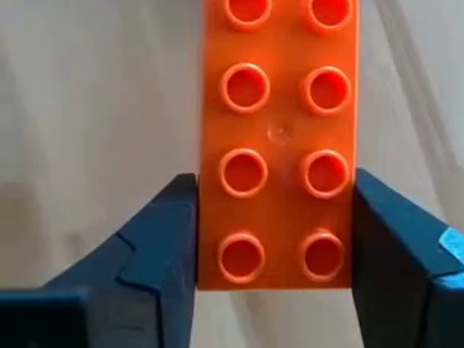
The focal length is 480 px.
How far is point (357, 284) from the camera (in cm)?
8.6
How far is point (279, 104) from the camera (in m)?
0.09
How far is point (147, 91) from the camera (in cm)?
16.8
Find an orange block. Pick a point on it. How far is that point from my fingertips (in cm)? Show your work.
Where the fingertips would meet: at (267, 191), depth ≈ 10.9 cm
Orange block: at (281, 15), depth ≈ 9.2 cm
Forward = object depth − fingertip depth = 9.2 − 10.9 = -1.7 cm
Right of the fingertips ≈ 0.1 cm
Down from the fingertips ≈ -3.7 cm
Straight-line distance = √(forward² + right² + down²) = √((-1.7)² + 0.1² + (-3.7)²) = 4.1 cm
